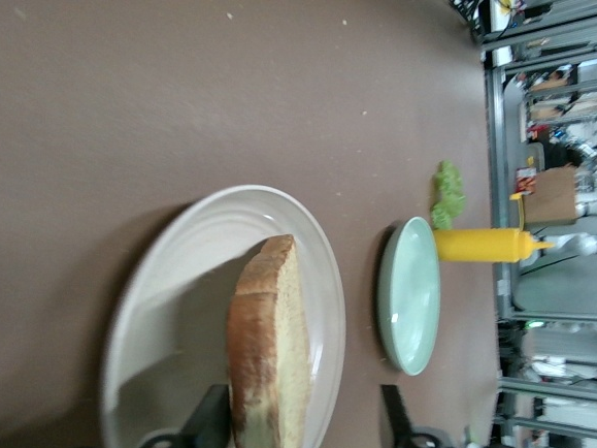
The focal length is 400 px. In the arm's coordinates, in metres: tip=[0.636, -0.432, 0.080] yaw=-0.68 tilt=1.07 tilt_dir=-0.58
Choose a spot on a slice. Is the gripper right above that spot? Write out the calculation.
Slice: pixel (266, 325)
Where the gripper would land: (284, 399)
Gap right in the picture ≈ -0.021 m
Gap up in the picture ≈ 0.036 m
Picture right, in the arm's axes = (cos(yaw), sin(yaw)) = (cos(-0.68), sin(-0.68)) = (0.778, -0.629)
Picture up, in the arm's axes = (-sin(yaw), cos(yaw)) = (0.629, 0.778)
Move = gap right × picture right + gap up × picture up = -0.021 × (0.778, -0.629) + 0.036 × (0.629, 0.778) = (0.006, 0.041) m
Goal = tip + move = (0.636, -0.432) + (0.006, 0.041) = (0.642, -0.391) m
Length of the move = √(0.006² + 0.041²) = 0.041 m
Lined up (within 0.02 m)? 0.041 ≥ 0.02, so no
